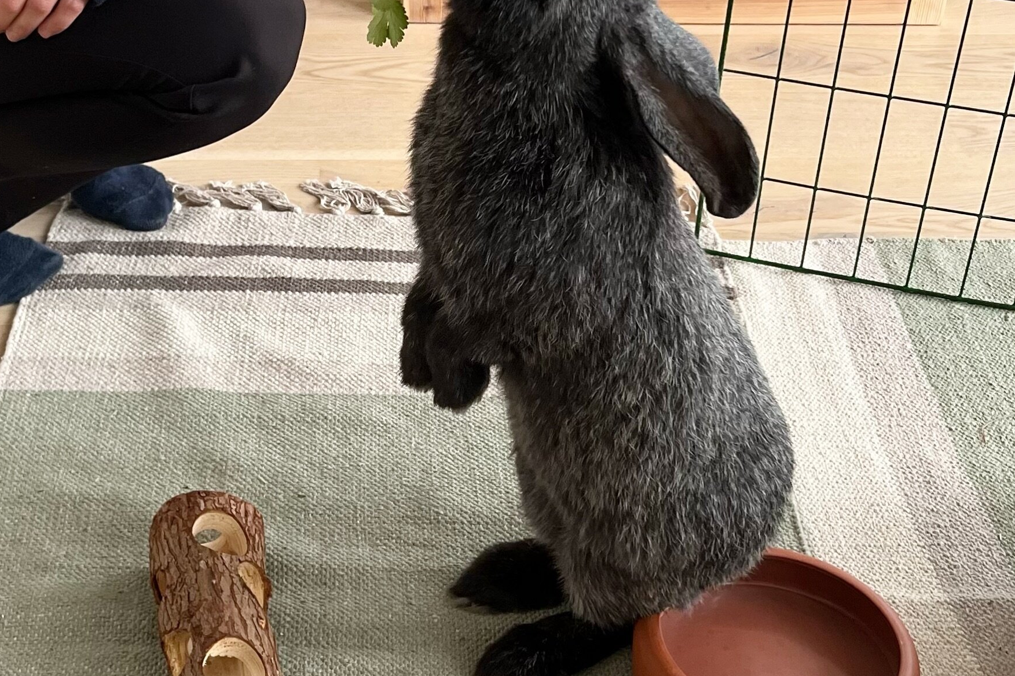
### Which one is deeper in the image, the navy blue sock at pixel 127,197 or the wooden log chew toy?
The navy blue sock.

